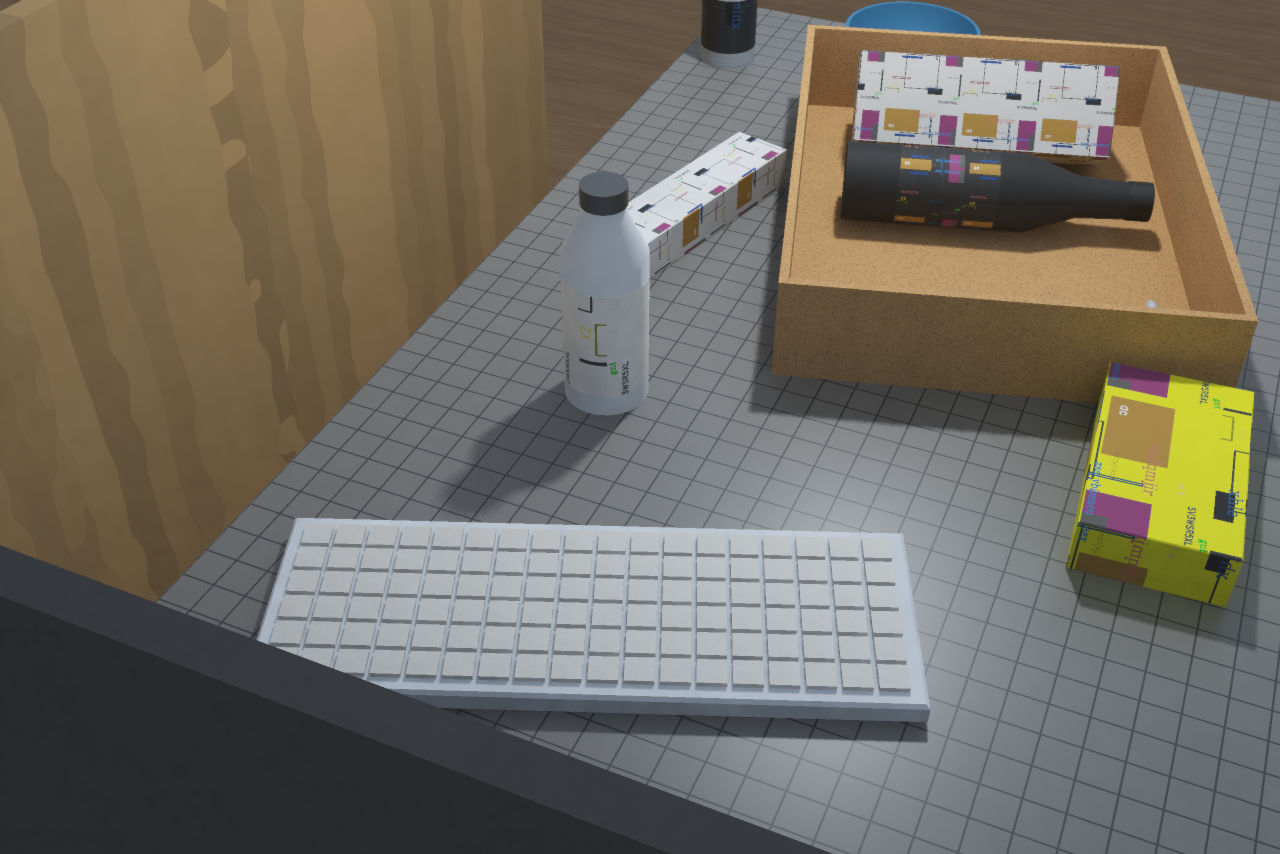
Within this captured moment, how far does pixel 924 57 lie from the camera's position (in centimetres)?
112.5

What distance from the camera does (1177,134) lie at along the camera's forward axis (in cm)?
110.2

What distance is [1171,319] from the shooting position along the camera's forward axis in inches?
35.20

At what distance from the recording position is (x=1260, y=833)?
687 mm

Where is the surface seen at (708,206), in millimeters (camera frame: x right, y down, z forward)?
(52, -168, 1077)

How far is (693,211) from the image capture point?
1.06m

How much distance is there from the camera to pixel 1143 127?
121.8 cm

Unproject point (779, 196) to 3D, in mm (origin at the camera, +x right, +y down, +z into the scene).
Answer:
(113, -187, 1146)

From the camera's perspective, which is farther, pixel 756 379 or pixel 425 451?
pixel 756 379

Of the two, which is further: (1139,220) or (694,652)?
(1139,220)

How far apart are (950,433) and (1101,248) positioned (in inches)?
10.41

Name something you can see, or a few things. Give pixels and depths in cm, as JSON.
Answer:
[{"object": "bottle", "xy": [605, 301], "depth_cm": 87.3}, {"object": "box", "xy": [1166, 485], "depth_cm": 82.4}]

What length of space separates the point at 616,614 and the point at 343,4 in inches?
26.62

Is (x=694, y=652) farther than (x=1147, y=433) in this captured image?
No

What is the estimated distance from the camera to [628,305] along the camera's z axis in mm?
880

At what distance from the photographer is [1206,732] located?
73.4cm

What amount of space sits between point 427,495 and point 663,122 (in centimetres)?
50.7

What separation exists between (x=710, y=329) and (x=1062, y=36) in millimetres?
2489
